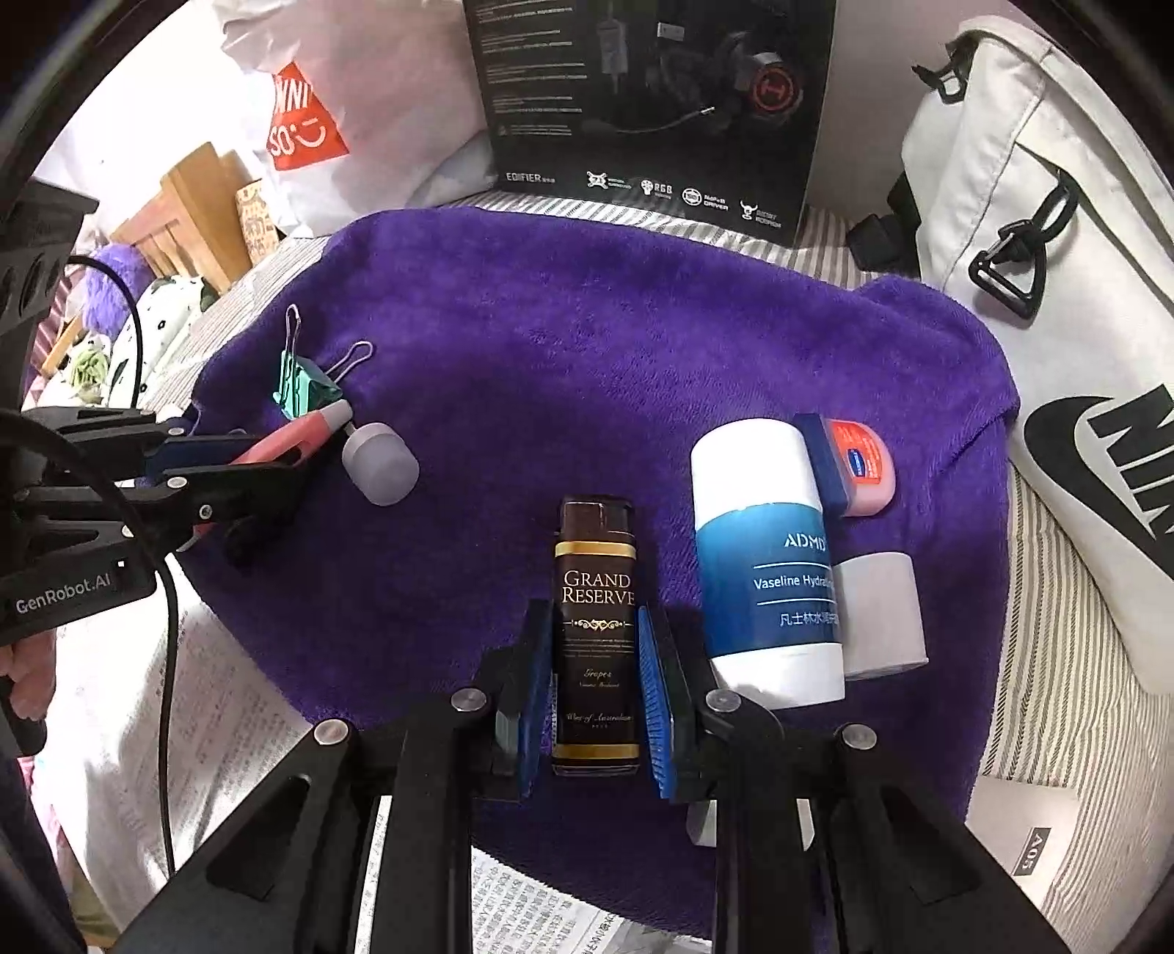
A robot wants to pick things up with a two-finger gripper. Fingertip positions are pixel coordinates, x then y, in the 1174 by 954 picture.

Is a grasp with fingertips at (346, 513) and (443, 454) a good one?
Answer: Yes

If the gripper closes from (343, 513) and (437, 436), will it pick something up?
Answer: Yes

